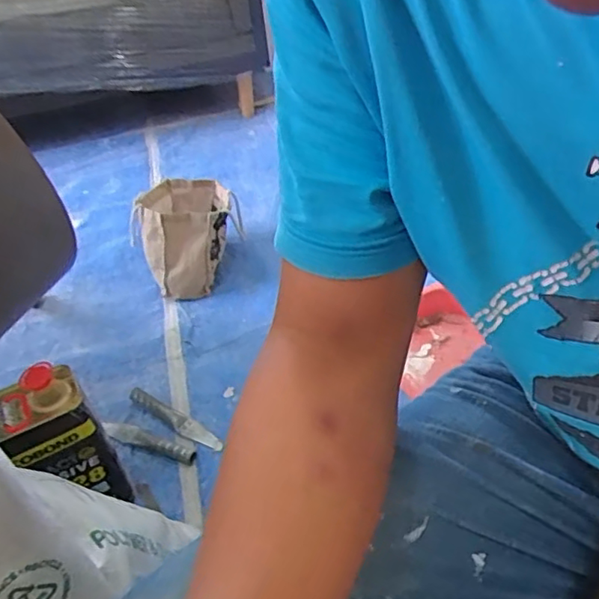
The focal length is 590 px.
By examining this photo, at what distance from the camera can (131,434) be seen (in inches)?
38.96

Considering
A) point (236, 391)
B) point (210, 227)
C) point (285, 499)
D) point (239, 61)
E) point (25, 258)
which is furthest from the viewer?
point (239, 61)

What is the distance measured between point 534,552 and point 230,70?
1.731 m

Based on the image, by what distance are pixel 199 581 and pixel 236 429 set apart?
79mm

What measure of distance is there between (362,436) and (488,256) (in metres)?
0.113

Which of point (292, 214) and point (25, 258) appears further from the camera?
point (25, 258)

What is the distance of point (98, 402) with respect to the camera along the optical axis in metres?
1.066

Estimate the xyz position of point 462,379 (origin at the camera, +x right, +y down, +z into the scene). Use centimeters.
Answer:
(12.3, 6.0, 43.7)

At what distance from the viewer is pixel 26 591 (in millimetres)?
399

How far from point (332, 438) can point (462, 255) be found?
0.366 ft

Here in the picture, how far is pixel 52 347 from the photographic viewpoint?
3.909 feet

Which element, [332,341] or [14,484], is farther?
[14,484]

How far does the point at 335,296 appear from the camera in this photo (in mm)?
326

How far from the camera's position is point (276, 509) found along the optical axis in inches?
10.64

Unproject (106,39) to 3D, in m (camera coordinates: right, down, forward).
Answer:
(-0.574, -0.776, 1.814)

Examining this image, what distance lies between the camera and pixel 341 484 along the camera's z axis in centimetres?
28.4

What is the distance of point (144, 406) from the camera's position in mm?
1028

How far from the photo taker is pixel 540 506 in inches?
13.63

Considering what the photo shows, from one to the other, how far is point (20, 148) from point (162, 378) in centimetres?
45.4

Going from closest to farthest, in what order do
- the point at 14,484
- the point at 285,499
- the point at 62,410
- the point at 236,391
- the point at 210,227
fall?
the point at 285,499 < the point at 14,484 < the point at 62,410 < the point at 236,391 < the point at 210,227

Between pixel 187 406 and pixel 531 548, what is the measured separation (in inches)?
30.92

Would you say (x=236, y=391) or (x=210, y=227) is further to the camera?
(x=210, y=227)

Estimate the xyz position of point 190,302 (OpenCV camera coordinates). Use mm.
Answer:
(-228, 8, 1246)
